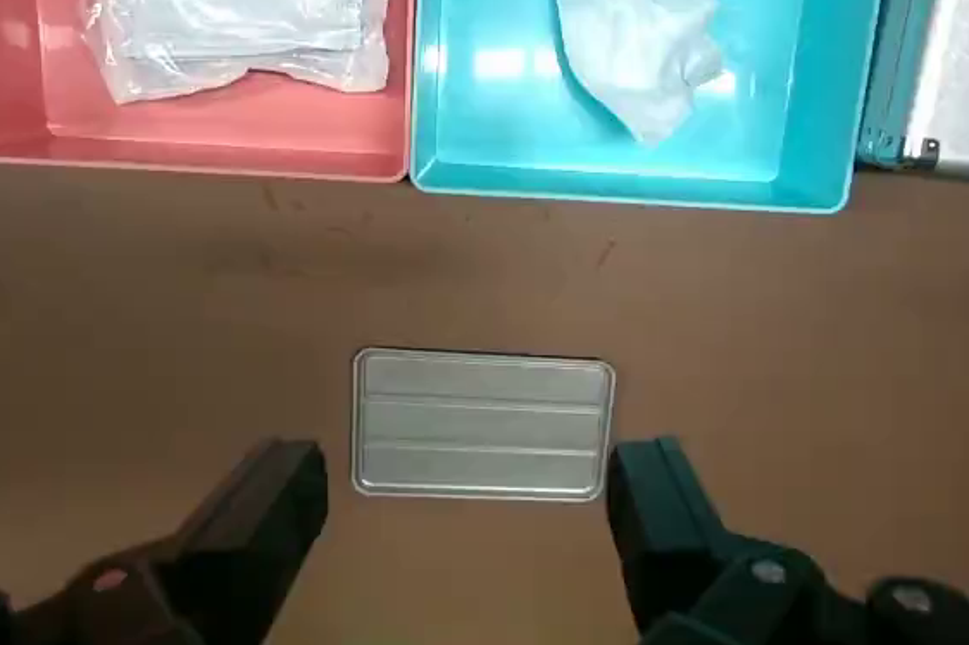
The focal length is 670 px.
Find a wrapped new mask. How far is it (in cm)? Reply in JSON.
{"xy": [238, 7], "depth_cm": 49.7}
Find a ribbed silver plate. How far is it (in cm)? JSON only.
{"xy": [483, 423], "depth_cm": 61.7}
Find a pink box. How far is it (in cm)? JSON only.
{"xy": [214, 154], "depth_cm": 51.7}
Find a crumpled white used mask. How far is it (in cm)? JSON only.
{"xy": [638, 35], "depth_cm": 54.0}
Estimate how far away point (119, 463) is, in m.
0.61
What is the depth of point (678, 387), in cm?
62.1
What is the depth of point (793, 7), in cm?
55.1
